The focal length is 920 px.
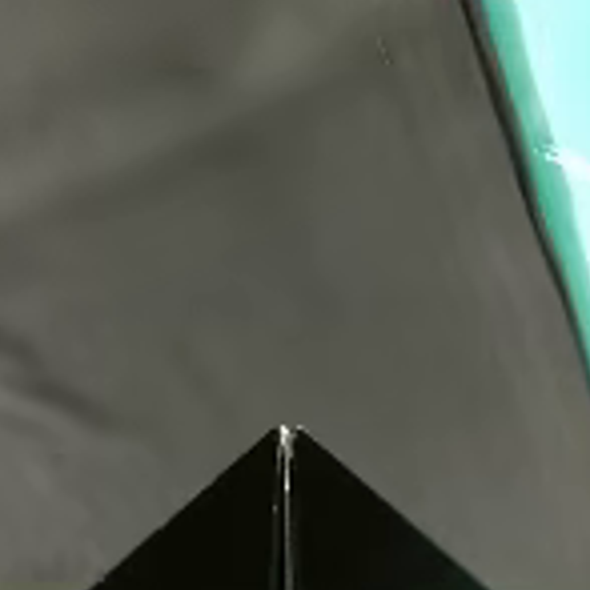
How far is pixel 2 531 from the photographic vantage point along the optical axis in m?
0.399

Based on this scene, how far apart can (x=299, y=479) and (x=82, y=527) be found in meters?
0.264

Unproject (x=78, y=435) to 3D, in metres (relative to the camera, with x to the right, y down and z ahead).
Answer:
(-0.085, 0.055, 0.356)

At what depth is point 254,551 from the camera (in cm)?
11.5

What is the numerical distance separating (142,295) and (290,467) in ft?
0.572

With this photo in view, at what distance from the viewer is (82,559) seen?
38.9 cm

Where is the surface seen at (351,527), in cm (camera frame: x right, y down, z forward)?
(0.7, 3.1, 12.2)

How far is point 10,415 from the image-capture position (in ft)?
1.199

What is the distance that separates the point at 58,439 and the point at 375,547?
26.8cm

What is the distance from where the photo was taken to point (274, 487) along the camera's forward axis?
13.7 cm

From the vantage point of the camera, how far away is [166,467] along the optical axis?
34.6 cm

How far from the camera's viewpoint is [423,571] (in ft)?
0.360

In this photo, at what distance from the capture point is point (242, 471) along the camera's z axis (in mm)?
142

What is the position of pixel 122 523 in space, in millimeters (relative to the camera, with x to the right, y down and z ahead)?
(-70, 93, 369)

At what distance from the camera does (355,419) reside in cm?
30.5
